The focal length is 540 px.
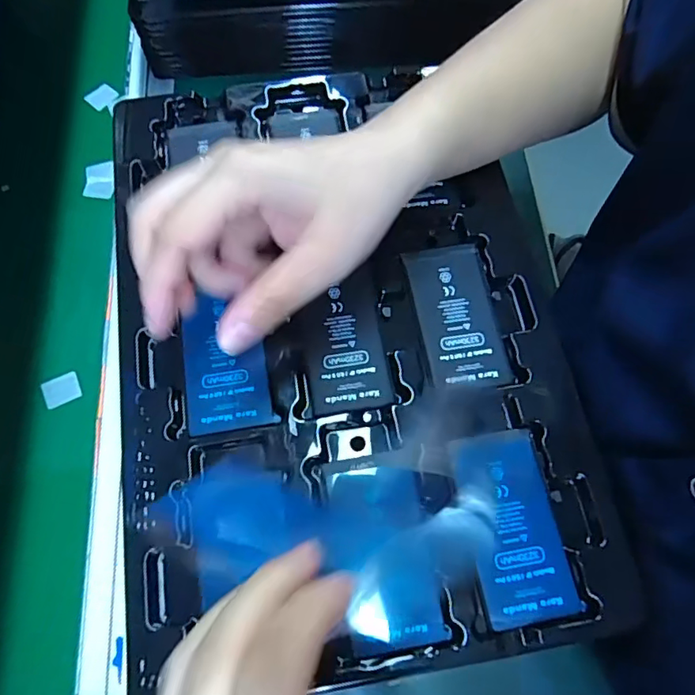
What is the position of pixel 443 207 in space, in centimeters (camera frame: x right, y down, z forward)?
(5.6, -8.2, 31.6)

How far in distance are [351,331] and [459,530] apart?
0.369ft

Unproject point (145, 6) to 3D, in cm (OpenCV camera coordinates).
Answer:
(-15.7, -26.4, 41.6)

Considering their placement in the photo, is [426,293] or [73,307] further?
[73,307]

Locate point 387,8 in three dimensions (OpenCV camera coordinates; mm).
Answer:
(32, -273, 432)

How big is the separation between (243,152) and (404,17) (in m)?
0.31

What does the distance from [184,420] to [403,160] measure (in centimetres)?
16.4

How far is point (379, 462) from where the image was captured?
0.27 metres

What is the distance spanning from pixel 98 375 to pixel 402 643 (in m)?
0.27

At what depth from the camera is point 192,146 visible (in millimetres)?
331

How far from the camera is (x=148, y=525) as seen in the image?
248 mm

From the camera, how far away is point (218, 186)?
8.51 inches

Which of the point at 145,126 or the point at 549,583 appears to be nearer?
the point at 549,583

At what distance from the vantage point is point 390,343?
288 millimetres

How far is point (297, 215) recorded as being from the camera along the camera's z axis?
0.23 meters

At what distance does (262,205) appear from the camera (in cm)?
22.1

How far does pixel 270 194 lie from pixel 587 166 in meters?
0.44

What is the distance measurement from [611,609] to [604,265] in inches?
6.55

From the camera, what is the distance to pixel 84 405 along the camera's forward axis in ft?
1.25

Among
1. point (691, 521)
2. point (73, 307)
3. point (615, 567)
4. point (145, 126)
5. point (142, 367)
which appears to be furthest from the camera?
point (73, 307)

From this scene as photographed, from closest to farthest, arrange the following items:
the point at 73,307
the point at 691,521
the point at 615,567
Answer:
the point at 691,521 < the point at 615,567 < the point at 73,307

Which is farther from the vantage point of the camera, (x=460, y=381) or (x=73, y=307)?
(x=73, y=307)

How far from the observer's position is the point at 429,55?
1.574 feet
